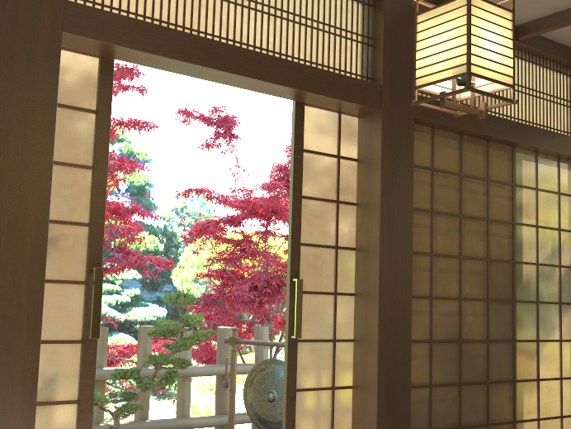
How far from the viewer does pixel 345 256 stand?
4.03 metres

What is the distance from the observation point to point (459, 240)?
444 cm

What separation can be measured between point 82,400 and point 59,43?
1.48 meters

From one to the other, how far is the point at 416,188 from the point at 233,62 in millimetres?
1406

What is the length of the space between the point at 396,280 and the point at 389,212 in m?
0.37

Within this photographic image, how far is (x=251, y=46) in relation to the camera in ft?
11.8

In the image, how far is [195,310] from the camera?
25.1ft

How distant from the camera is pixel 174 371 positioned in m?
5.55

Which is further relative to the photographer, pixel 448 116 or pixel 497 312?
pixel 497 312

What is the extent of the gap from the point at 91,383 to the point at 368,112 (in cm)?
206

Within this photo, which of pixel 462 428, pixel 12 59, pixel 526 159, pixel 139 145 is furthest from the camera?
pixel 139 145

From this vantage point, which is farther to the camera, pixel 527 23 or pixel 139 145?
pixel 139 145

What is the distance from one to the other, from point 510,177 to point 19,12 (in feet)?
10.6

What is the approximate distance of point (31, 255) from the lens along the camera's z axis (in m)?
2.79

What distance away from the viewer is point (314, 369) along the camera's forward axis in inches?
151

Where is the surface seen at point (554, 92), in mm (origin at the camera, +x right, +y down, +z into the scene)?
(1865, -843, 5151)

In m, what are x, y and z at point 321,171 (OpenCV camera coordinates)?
(0.19, -0.23, 3.97)

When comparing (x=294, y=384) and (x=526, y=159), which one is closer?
(x=294, y=384)

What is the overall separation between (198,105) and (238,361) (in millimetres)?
3675

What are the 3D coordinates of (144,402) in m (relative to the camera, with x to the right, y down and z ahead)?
(-1.16, 1.55, 6.00)

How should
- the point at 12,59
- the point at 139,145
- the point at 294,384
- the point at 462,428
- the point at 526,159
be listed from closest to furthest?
the point at 12,59
the point at 294,384
the point at 462,428
the point at 526,159
the point at 139,145

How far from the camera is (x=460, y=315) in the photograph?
439 cm

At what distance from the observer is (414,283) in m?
4.18
